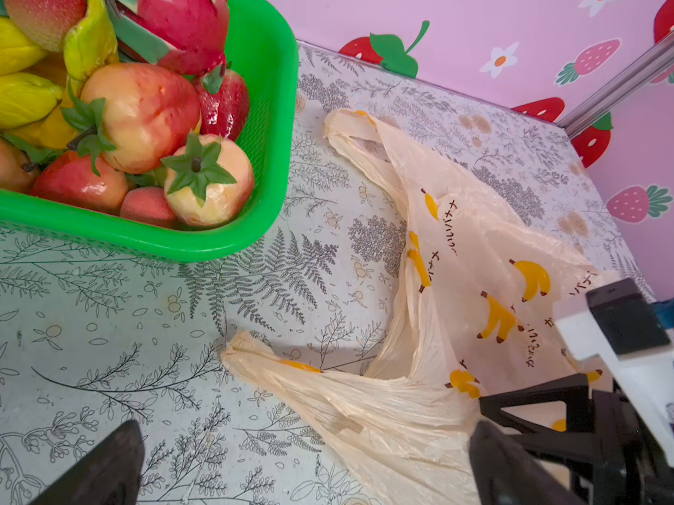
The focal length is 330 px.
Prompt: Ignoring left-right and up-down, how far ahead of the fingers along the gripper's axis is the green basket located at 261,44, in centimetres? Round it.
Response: 31 centimetres more.

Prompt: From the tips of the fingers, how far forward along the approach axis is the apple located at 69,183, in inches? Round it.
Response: The apple located at 69,183 is 6 inches ahead.

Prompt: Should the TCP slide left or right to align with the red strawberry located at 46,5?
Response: Going by the photo, left.

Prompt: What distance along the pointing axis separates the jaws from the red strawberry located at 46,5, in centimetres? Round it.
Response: 16 centimetres forward.

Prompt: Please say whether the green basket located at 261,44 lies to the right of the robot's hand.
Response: No.

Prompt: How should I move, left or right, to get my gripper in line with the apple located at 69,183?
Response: Looks like left.

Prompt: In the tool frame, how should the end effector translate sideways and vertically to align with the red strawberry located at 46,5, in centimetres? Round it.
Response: Move 14 centimetres left and 12 centimetres up.

